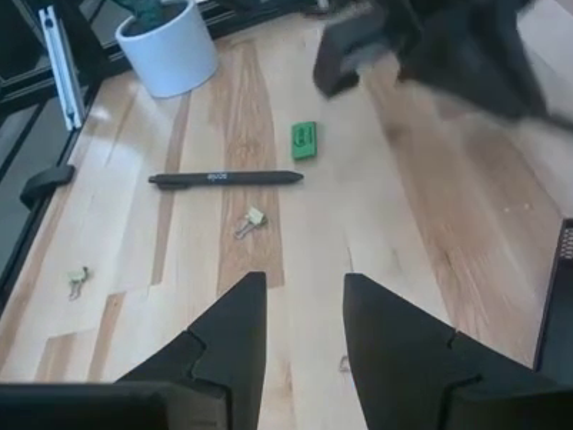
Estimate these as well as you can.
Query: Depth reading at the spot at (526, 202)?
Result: The range from the camera to the spot at (526, 202) is 28.1 centimetres.
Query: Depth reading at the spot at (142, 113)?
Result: The range from the camera to the spot at (142, 113) is 51.2 centimetres.
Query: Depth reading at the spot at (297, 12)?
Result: The range from the camera to the spot at (297, 12) is 56.8 centimetres.
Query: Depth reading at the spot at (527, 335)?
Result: The range from the camera to the spot at (527, 335) is 23.0 centimetres.
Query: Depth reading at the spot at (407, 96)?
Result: The range from the camera to the spot at (407, 96) is 38.6 centimetres.
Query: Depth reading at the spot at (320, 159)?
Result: The range from the camera to the spot at (320, 159) is 36.5 centimetres.
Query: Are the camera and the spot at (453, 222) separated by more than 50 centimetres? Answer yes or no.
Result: No.
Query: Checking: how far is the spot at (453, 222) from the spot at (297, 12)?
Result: The vector from the spot at (453, 222) to the spot at (297, 12) has a length of 38.8 centimetres.
